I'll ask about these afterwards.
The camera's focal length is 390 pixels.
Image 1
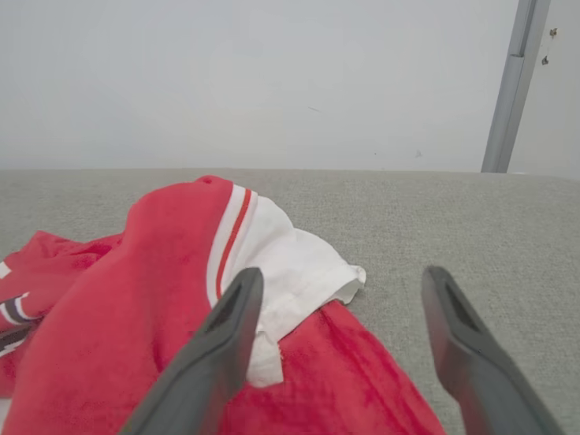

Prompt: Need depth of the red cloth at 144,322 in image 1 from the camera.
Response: about 150 mm

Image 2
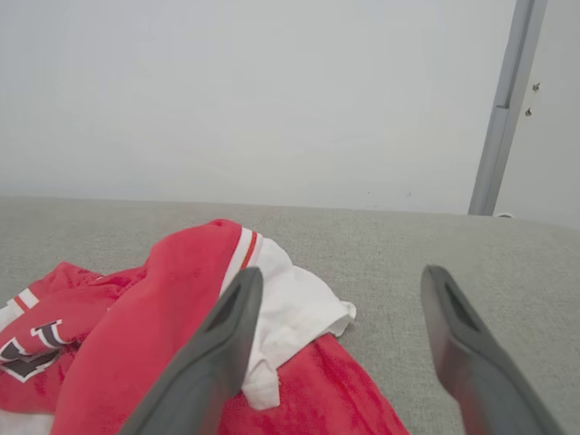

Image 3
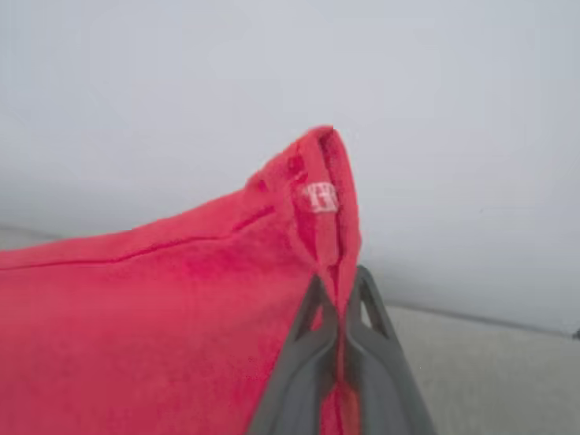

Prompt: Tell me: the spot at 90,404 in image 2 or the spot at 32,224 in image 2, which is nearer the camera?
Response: the spot at 90,404 in image 2

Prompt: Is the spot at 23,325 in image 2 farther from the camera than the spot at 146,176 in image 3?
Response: no

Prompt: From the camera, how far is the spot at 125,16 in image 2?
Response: about 500 mm

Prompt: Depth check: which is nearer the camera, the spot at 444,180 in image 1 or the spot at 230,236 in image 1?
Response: the spot at 230,236 in image 1

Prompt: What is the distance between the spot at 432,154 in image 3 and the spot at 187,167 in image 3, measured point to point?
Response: about 226 mm

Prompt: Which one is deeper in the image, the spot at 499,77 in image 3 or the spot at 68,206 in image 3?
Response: the spot at 68,206 in image 3

